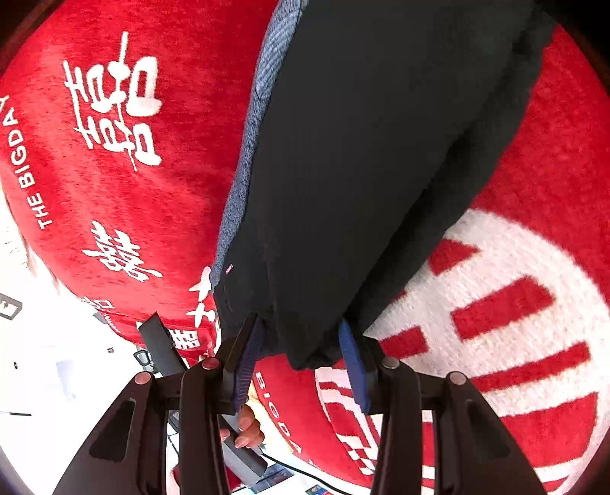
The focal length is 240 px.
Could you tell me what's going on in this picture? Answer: A two-fingered gripper is at the end of a folded dark garment lying on red fabric decorated with white Chinese characters.
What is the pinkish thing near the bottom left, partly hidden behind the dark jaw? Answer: It is part of a person's hand, with the fingers showing.
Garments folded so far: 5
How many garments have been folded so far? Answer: 5 garments
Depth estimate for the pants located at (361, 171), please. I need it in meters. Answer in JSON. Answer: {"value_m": 0.083}
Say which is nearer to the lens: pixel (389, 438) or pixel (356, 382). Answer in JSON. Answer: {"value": "pixel (389, 438)"}
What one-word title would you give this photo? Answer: Laundry
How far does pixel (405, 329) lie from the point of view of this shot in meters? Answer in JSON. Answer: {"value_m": 0.103}
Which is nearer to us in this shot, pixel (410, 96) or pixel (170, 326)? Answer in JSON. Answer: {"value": "pixel (410, 96)"}
